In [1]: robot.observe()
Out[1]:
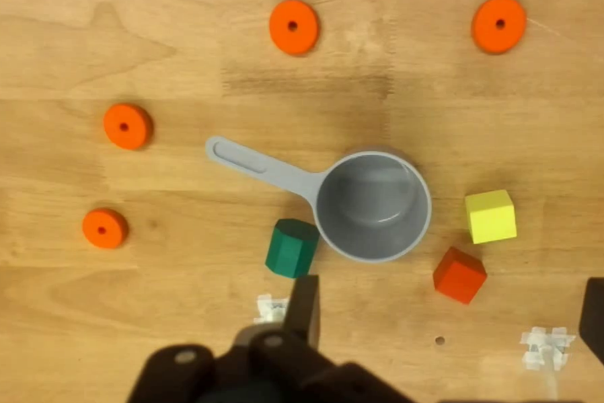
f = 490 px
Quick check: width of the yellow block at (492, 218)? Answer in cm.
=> Around 3.6cm.
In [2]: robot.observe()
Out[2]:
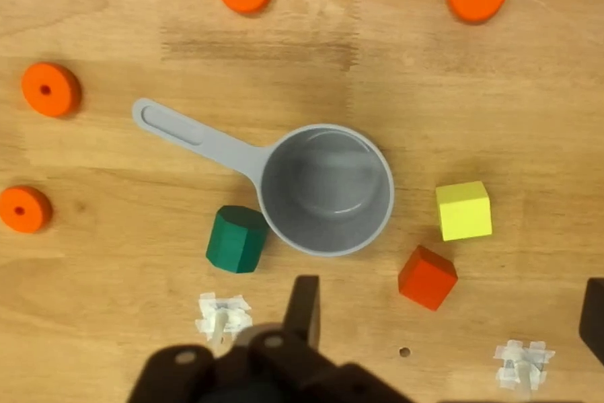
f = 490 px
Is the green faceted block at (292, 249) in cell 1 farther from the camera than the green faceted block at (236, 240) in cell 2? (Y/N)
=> Y.
